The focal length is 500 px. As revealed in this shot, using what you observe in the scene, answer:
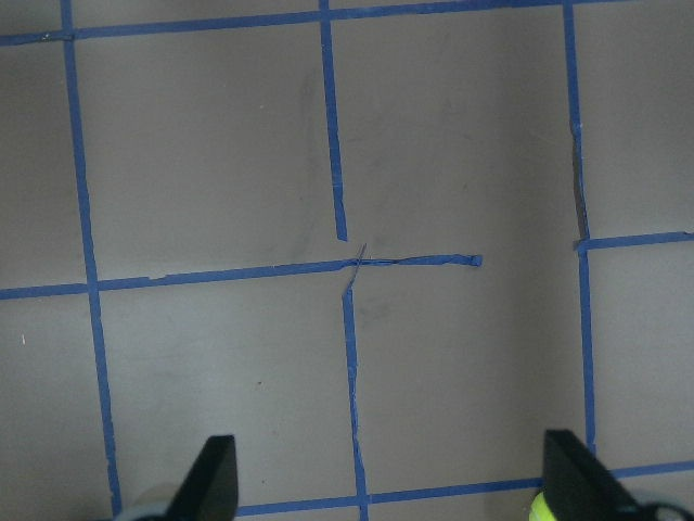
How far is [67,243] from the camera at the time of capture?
484mm

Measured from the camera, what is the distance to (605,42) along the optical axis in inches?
19.44

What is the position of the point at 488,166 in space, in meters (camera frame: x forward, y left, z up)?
(0.496, -0.138, 0.094)

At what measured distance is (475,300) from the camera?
0.503m

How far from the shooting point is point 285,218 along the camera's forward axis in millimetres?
491

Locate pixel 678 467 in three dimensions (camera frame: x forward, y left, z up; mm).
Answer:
(521, -344, -214)

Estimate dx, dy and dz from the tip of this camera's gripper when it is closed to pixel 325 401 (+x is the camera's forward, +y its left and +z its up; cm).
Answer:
(34.3, 3.5, -8.1)

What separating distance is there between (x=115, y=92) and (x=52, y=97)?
5.9 cm

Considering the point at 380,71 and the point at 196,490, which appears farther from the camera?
the point at 380,71

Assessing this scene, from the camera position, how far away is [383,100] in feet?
1.602

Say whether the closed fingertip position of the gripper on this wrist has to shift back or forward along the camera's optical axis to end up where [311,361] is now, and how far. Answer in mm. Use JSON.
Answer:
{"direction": "forward", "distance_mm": 340}

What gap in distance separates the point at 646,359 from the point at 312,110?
1.380 feet

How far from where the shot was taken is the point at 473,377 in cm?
50.8

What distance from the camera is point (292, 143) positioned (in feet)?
1.599

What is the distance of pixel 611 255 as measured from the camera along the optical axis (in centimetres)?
50.6

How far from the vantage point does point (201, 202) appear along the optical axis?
487 mm

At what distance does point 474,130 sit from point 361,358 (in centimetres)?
25.1

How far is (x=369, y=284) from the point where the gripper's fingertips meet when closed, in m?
0.340

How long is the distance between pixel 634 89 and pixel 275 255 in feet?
1.285

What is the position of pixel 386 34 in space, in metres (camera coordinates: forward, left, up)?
(0.485, -0.037, 0.220)

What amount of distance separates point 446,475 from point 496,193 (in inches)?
11.39

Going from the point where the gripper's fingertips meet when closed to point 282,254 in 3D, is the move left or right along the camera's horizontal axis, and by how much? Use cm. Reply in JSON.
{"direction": "left", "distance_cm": 7.7}

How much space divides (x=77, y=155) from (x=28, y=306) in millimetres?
153

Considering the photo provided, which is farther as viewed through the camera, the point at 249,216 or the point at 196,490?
the point at 249,216
